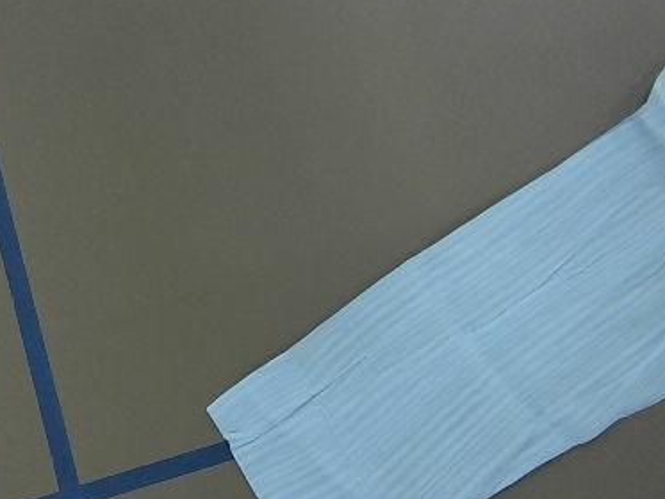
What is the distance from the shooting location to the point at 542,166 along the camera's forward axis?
0.454m

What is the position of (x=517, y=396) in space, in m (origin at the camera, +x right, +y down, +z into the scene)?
(0.092, 0.074, 0.422)

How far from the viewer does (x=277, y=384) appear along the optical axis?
0.408 meters

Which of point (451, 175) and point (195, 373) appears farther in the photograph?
point (451, 175)

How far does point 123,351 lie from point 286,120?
0.148 m

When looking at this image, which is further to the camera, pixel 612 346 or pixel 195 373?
pixel 612 346

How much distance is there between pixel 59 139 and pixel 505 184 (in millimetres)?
235

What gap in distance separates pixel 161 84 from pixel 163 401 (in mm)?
166

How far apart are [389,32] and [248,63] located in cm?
7.9

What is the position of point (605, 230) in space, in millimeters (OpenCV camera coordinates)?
(142, -10, 449)

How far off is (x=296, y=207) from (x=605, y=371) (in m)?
0.177

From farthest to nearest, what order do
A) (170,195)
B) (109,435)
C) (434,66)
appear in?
(434,66) → (170,195) → (109,435)

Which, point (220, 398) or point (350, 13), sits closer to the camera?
point (220, 398)

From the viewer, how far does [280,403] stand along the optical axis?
40.6 centimetres

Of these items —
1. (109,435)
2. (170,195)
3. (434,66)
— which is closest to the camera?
(109,435)

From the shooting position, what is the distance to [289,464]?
400 mm

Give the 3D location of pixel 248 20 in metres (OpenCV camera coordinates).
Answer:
(-0.046, -0.124, 0.450)

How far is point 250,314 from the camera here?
0.415 metres

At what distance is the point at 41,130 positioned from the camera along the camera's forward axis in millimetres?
421

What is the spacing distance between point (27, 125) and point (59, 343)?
0.378 feet

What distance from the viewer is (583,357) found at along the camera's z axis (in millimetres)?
432

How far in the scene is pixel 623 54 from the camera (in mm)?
475

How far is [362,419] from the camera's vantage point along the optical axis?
40.9 cm
